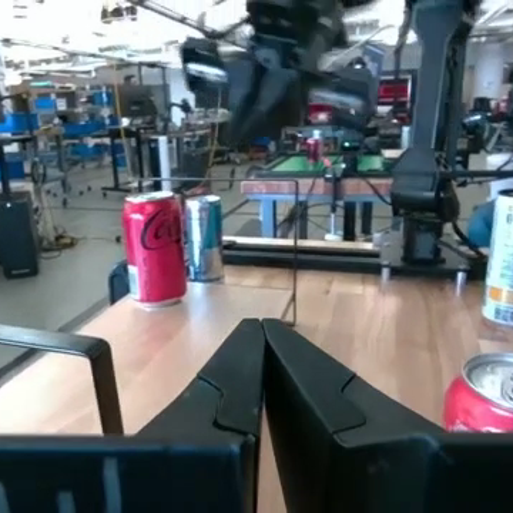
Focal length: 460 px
(1) Measure how far the red can at pixel (x=153, y=223) is from the gripper's fingertips.
Solution: 40 centimeters
